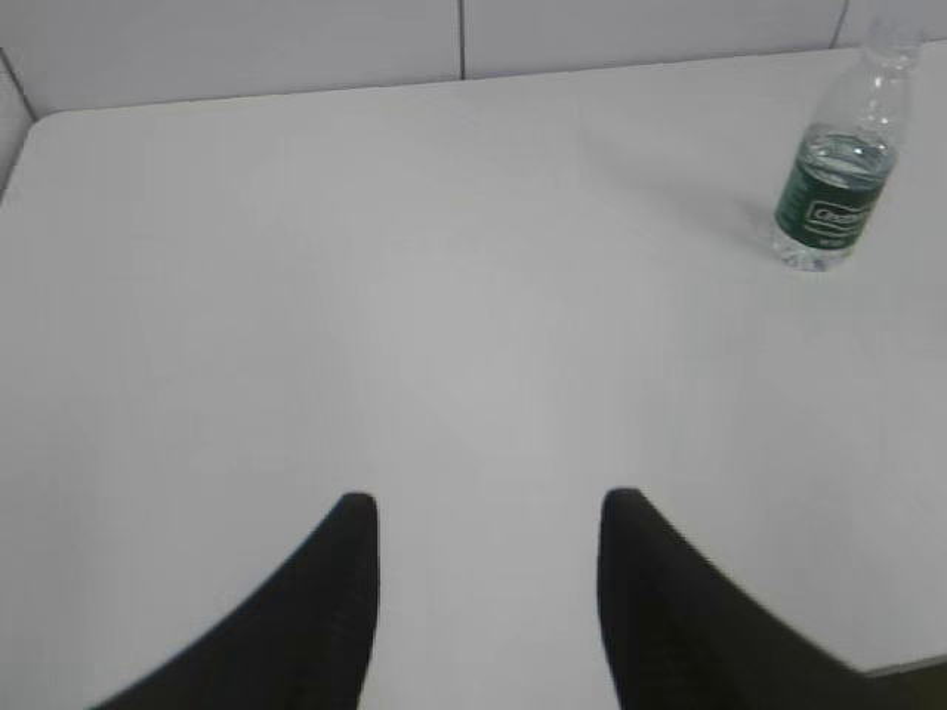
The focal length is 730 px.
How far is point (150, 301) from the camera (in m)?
0.51
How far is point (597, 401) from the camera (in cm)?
45.3
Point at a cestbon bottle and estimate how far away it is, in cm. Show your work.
Pixel: (839, 178)
Edge pixels: (809, 126), (894, 166)
Size in pixels = √((894 - 809)² + (166 - 126)²) = 94 px
Actual size ≈ 6.0 cm
Depth = focal length · actual size / size in pixels = 730 · 6.0 / 94 = 46.6 cm
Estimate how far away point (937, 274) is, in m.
0.53
